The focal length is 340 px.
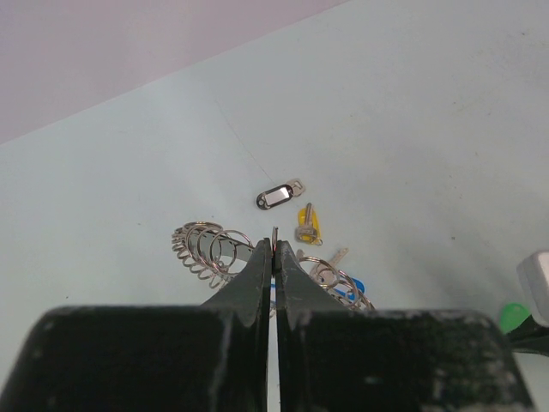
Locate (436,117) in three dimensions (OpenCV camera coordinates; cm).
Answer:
(22.8, -13.1, 47.7)

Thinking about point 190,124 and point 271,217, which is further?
point 190,124

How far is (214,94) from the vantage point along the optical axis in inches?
20.50

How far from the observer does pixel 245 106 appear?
0.505 meters

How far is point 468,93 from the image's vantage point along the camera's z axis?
49.4cm

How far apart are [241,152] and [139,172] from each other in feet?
0.469

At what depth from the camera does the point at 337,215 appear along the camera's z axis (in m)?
0.412

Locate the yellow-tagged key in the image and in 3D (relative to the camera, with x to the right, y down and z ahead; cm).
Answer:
(307, 224), at (3.6, 1.9, 40.5)

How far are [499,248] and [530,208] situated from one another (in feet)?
0.240

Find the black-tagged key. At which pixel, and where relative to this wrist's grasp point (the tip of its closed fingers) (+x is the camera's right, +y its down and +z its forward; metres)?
(279,196), offset (0.004, -0.033, 0.270)

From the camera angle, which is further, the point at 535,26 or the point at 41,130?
the point at 535,26

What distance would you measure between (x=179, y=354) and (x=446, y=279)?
1.293 ft

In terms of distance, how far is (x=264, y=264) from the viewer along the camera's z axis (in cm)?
11.2

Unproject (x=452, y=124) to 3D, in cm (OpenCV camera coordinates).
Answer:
(24.7, -11.9, 47.0)

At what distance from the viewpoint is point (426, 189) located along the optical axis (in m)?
0.423

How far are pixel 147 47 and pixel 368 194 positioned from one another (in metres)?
0.385

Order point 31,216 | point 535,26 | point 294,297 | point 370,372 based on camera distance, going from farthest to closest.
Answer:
point 535,26, point 31,216, point 294,297, point 370,372

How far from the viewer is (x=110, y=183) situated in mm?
454

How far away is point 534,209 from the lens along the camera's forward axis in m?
0.401

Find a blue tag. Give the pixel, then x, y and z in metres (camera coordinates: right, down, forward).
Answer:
(352,290), at (0.081, 0.088, 0.361)

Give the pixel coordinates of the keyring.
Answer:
(206,249)
